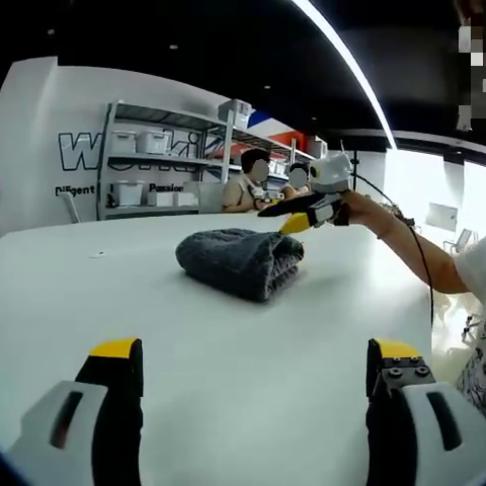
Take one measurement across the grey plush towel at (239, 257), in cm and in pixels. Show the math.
Physical size ~ 20.5 cm
Edges: (184, 240), (295, 276)
Apparent size = sqrt((295 - 184)**2 + (276 - 240)**2) = 117 px
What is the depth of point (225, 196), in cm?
177.3
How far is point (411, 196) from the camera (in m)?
4.694
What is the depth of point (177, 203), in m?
2.322
